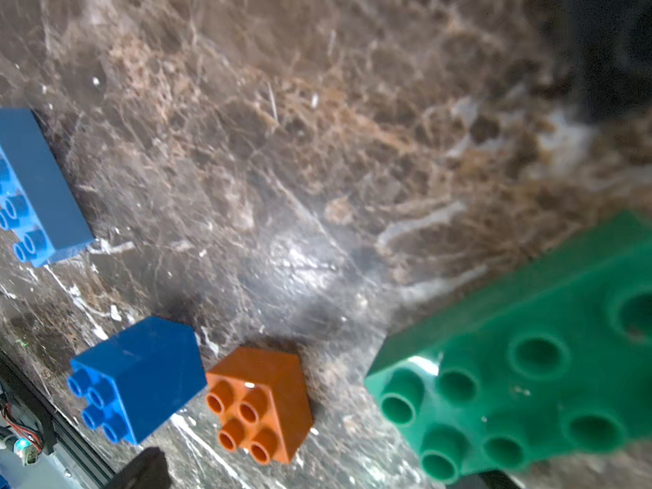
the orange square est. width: 4 centimetres
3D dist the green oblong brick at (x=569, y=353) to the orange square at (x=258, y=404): 9 centimetres
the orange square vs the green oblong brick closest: the green oblong brick
